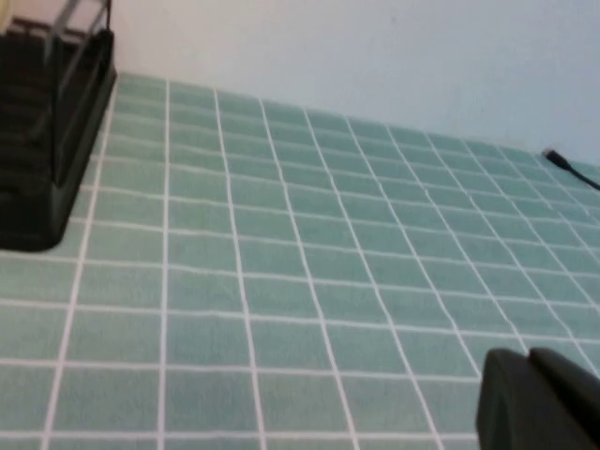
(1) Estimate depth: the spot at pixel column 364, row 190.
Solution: ~0.440 m
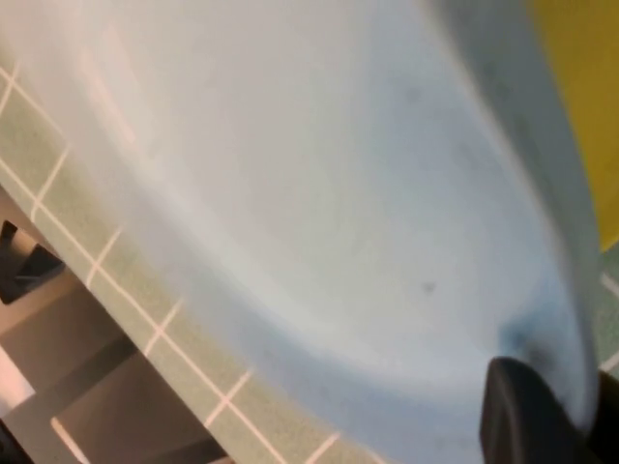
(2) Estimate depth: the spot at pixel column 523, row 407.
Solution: ~0.092 m
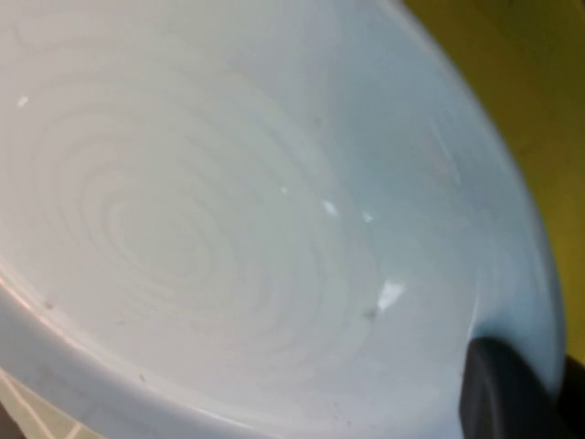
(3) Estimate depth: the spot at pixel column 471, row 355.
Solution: ~0.110 m
